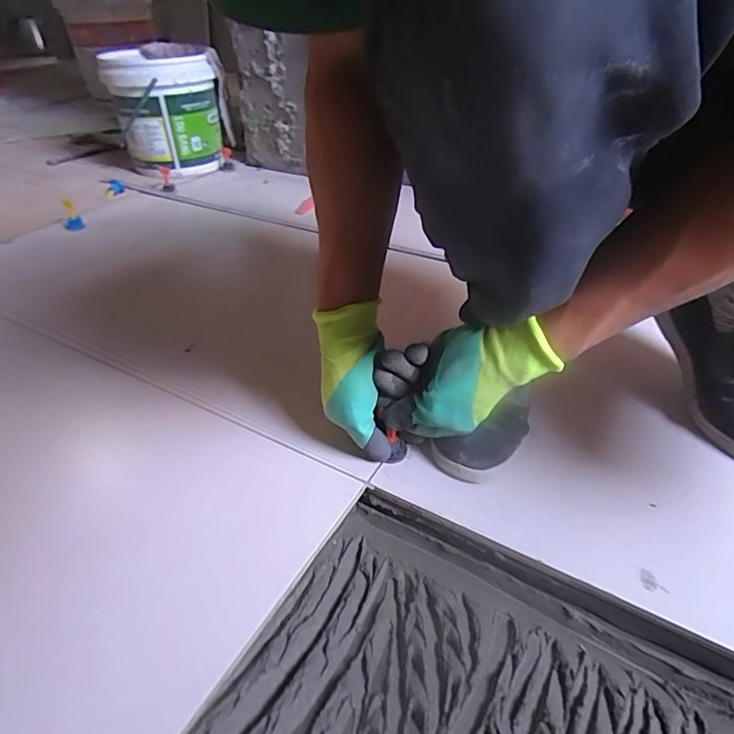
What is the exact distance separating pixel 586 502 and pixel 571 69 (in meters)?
0.397

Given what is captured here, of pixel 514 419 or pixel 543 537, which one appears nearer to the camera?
pixel 543 537

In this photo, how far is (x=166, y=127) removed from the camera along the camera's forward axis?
1065 mm

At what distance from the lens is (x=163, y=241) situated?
0.945 metres

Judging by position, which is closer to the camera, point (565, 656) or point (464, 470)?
point (565, 656)

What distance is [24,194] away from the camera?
1072mm

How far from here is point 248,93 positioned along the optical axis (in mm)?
1101

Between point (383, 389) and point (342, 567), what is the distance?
0.153 metres

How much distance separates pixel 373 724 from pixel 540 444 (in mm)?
283

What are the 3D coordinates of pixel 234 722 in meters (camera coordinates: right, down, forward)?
(-0.086, 0.231, 0.326)

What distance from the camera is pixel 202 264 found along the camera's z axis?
946 millimetres

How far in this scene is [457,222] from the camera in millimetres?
240

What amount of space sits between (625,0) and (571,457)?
42.3cm

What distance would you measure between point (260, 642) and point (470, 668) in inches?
5.94

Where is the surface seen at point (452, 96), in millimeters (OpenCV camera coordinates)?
(28, -88, 164)

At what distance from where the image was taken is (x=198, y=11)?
84.10 inches

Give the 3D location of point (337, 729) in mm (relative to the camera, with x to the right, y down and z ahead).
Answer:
(-19, 233, 323)

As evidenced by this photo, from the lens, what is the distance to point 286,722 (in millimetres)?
326

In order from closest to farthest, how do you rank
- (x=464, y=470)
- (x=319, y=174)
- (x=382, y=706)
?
(x=382, y=706)
(x=319, y=174)
(x=464, y=470)

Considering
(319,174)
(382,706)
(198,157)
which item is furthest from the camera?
(198,157)

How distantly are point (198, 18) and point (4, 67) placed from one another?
0.798 meters

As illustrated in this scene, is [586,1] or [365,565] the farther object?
[365,565]

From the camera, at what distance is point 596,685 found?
1.128ft
